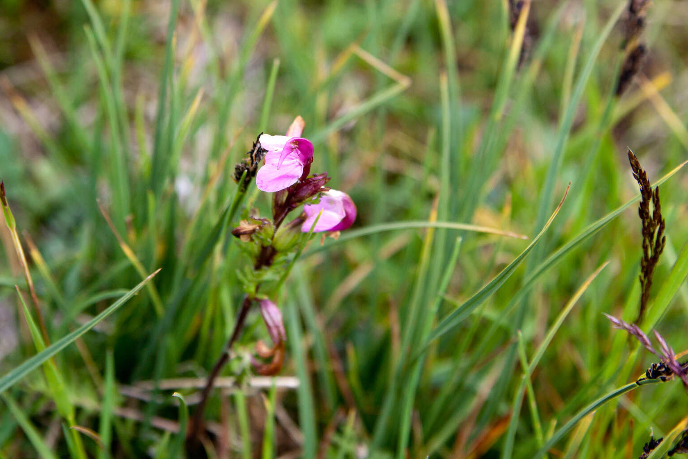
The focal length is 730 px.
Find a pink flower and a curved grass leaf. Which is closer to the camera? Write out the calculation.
Pink flower: pixel (284, 158), depth ≈ 13.3 cm
Curved grass leaf: pixel (406, 227), depth ≈ 16.2 cm
Comparison: 13.3 < 16.2
Closer: pink flower
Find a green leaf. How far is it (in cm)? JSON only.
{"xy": [489, 286], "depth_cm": 14.9}
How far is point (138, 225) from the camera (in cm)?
19.9
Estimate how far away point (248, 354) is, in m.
0.159
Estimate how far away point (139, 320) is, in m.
0.198
